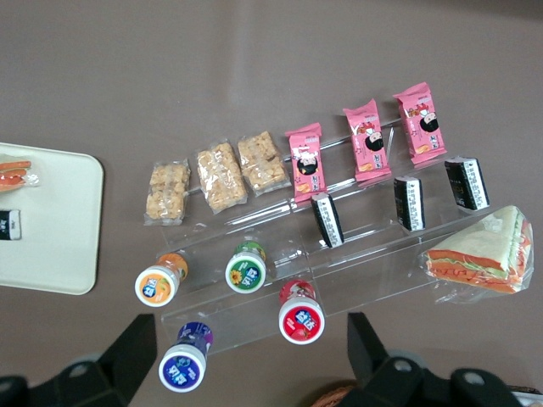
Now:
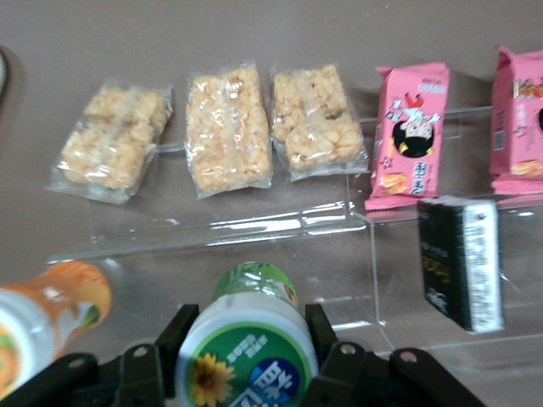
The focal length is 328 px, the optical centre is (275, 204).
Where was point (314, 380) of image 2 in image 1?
on the gripper
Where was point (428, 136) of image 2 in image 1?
[314, 163]
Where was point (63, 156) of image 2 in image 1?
[147, 208]
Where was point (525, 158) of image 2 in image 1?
[364, 163]
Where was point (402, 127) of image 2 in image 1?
[301, 161]
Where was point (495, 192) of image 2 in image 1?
[357, 180]
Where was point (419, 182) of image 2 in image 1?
[315, 185]
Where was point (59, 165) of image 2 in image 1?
[146, 213]
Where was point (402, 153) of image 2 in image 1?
[304, 174]
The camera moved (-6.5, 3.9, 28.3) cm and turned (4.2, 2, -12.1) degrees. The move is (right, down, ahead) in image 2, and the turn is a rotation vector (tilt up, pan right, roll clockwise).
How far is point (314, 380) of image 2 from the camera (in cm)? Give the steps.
In image 1: it moves with the camera, so can't triangulate
Estimated depth ≈ 8.3 cm
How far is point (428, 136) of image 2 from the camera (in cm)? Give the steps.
In image 1: (314, 163)
Lens distortion: small
With the camera's turn undone = (314, 163) rotated by (-4.2, -2, 12.1) degrees = (307, 195)
Parallax in x = 307 − 428 = -121 px
Pixels from centre = 307 − 275 = 32 px
Depth = (focal length × move right − pixels from centre × move ahead) / parallax = (328 × (-6.5) − 32 × 28.3) / (-121) = (-2132 − 905.6) / (-121) = -3037.6 / (-121) = 25.1 cm
